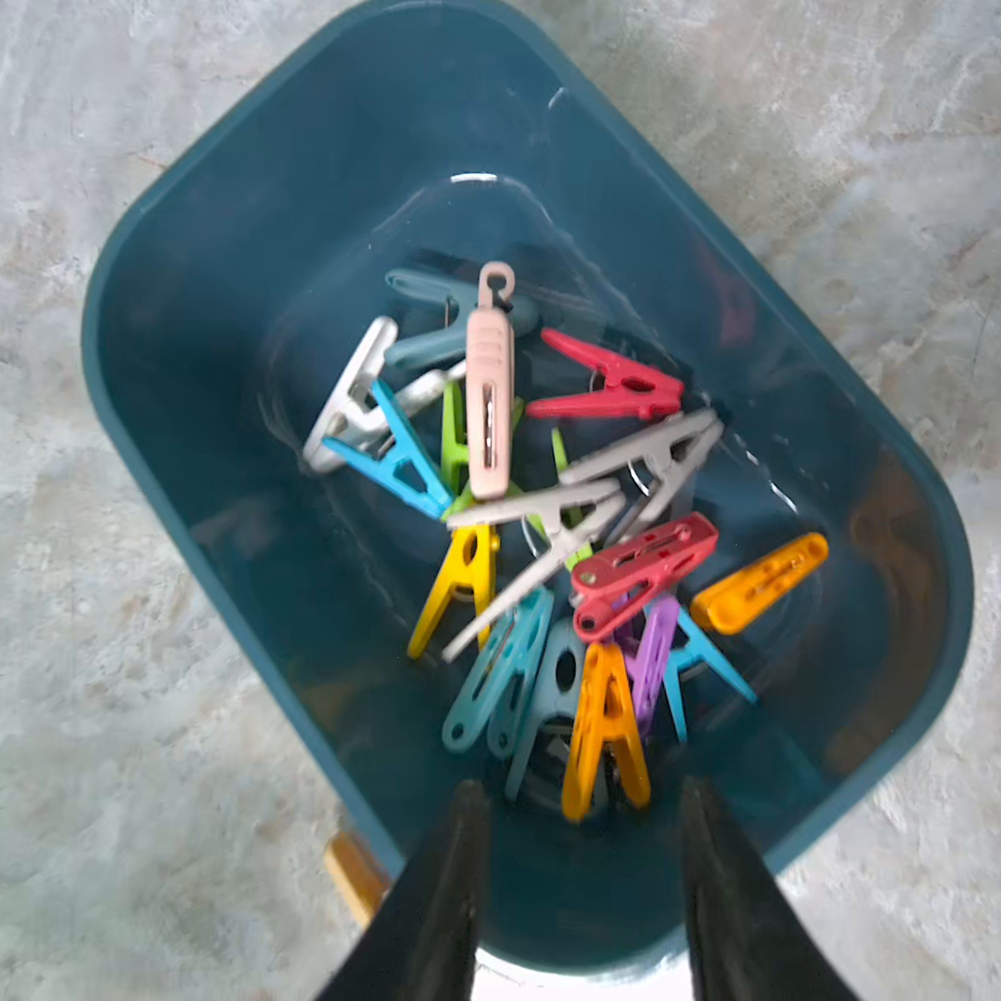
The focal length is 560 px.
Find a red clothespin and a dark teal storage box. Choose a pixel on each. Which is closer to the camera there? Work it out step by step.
Red clothespin: pixel (632, 571), depth ≈ 17.7 cm
Dark teal storage box: pixel (426, 143), depth ≈ 21.1 cm
Comparison: 17.7 < 21.1
Closer to the camera: red clothespin
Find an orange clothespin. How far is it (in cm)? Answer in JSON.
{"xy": [604, 721], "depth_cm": 17.9}
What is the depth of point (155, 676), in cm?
21.5
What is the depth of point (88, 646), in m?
0.218
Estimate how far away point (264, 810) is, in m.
0.207
